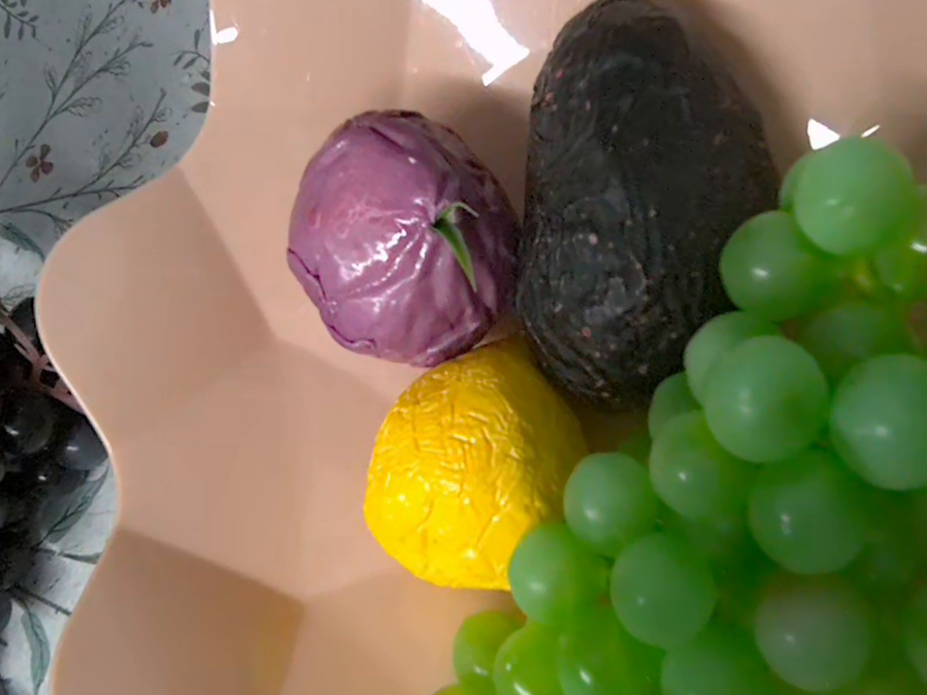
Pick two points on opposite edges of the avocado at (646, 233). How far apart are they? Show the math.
True span: about 8.0 cm
Opposite edges: (630, 408), (667, 10)
Span in pixels = sqrt((667 - 630)^2 + (408 - 10)^2) = 400 px
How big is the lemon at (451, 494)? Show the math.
True span: about 5.0 cm
Opposite edges: (401, 563), (539, 375)
Span in pixels = sqrt((539 - 401)^2 + (563 - 375)^2) = 233 px
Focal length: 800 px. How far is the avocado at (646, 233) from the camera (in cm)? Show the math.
Depth = focal length * true span / span in pixels = 800 * 8.0 / 400 = 16.0 cm
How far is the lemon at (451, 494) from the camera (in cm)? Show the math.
Depth = focal length * true span / span in pixels = 800 * 5.0 / 233 = 17.2 cm
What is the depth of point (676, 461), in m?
0.13
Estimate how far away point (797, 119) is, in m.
0.19
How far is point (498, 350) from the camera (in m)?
0.18
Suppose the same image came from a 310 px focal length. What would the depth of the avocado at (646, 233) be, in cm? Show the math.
Depth = focal length * true span / span in pixels = 310 * 8.0 / 400 = 6.2 cm
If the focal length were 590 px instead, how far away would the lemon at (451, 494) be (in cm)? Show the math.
Depth = focal length * true span / span in pixels = 590 * 5.0 / 233 = 12.7 cm
